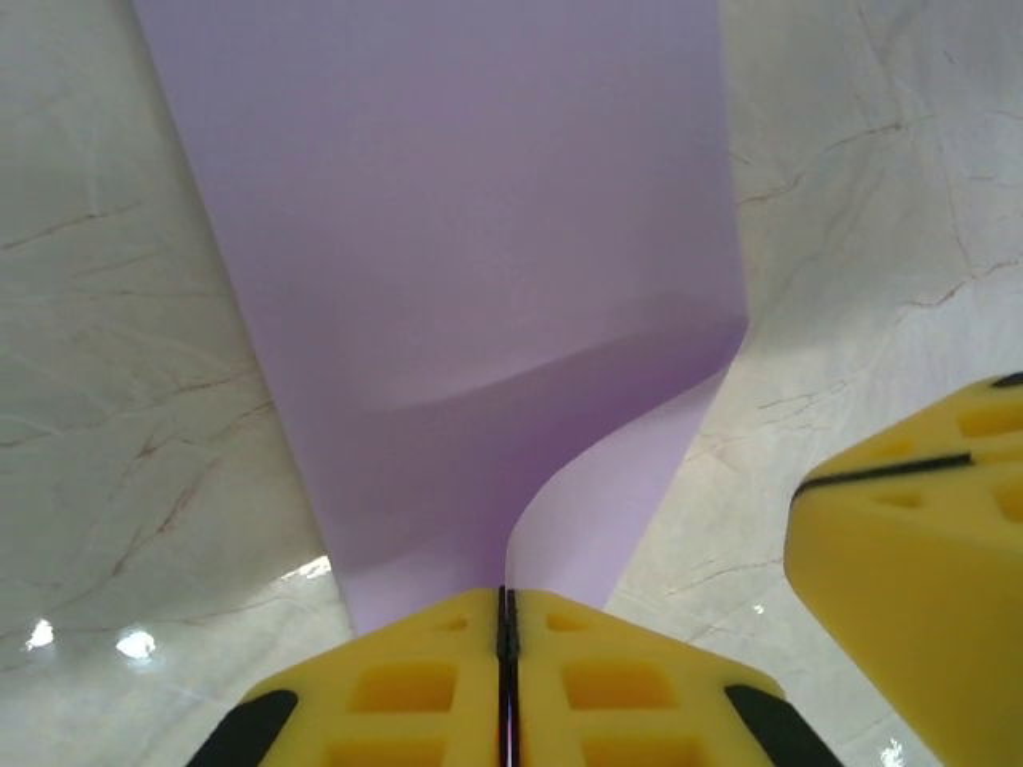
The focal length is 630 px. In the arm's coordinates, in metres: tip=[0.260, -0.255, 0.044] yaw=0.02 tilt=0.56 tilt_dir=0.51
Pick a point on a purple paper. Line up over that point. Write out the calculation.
Purple paper: at (467, 198)
Spot straight below the gripper: (434, 548)
Error right in the image ≈ 0.006 m
Error up in the image ≈ 0.062 m
Image right, in the arm's axes = (cos(yaw), sin(yaw)) = (cos(0.02), sin(0.02)) = (1.000, 0.020)
Image up, in the arm's axes = (-sin(yaw), cos(yaw)) = (-0.020, 1.000)
Move = error right * image right + error up * image up = 0.006 * (1.000, 0.020) + 0.062 * (-0.020, 1.000) = (0.005, 0.062) m
New position = tip + move = (0.260, -0.255) + (0.005, 0.062) = (0.265, -0.193) m
Distance to move = sqrt(0.005^2 + 0.062^2) = 0.062 m
Lined up already (within 0.02 m)? 0.062 >= 0.02, so no
